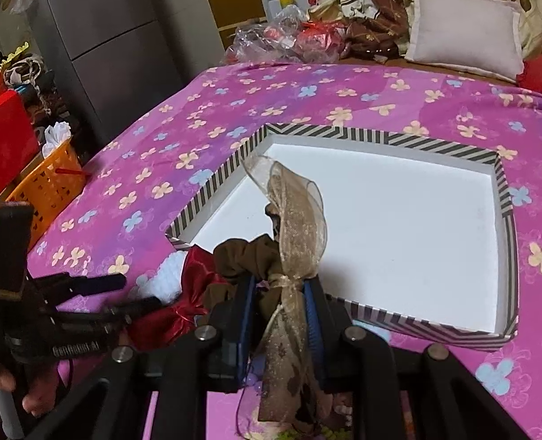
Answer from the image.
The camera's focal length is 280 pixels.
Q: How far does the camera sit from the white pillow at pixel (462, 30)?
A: 53.1 centimetres.
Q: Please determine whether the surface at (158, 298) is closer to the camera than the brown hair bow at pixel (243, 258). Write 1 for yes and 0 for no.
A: 0
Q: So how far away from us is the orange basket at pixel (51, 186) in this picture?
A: 44.5 centimetres.
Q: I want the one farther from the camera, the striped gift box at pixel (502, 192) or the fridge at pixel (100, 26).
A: The fridge.
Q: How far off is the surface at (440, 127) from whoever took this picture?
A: 35.0 centimetres.
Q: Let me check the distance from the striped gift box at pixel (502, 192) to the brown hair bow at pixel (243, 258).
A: 27.1 centimetres.
